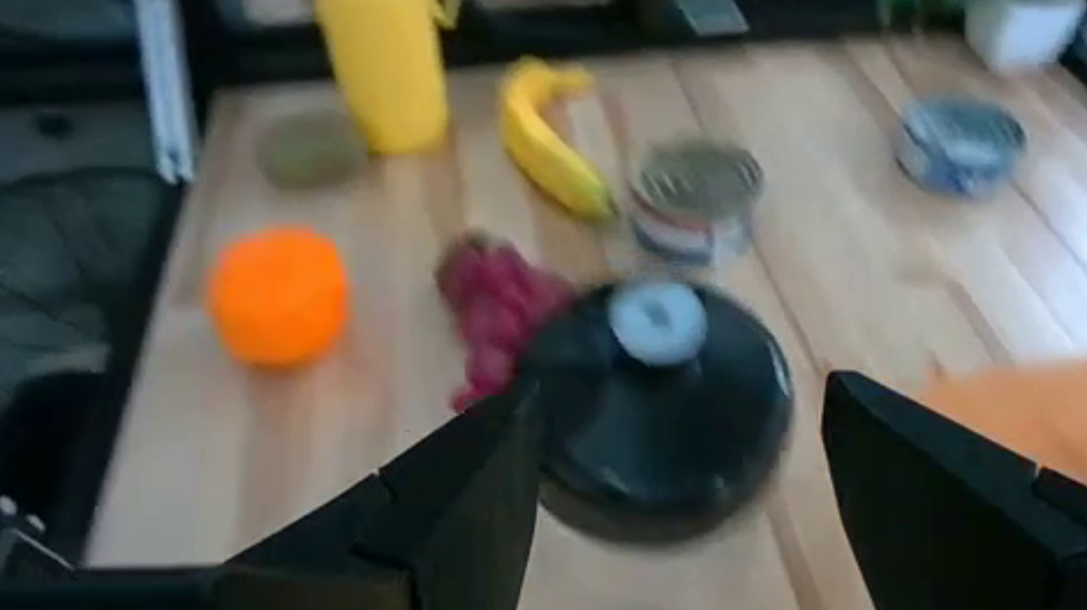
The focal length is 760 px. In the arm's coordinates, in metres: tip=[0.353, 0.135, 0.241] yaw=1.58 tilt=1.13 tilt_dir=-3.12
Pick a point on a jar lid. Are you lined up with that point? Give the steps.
Jar lid: at (660, 410)
Spot straight below the gripper: below the image
Error right in the image ≈ -0.005 m
Error up in the image ≈ 0.027 m
Image right, in the arm's axes = (cos(yaw), sin(yaw)) = (cos(1.58), sin(1.58)) = (-0.009, 1.000)
Image up, in the arm's axes = (-sin(yaw), cos(yaw)) = (-1.000, -0.009)
Move = error right × image right + error up × image up = -0.005 × (-0.009, 1.000) + 0.027 × (-1.000, -0.009) = (-0.027, -0.005) m
Goal = tip + move = (0.353, 0.135) + (-0.027, -0.005) = (0.326, 0.130) m
Distance to move = √((-0.027)² + (-0.005)²) = 0.027 m
Lined up (within 0.02 m)? 0.027 ≥ 0.02, so no
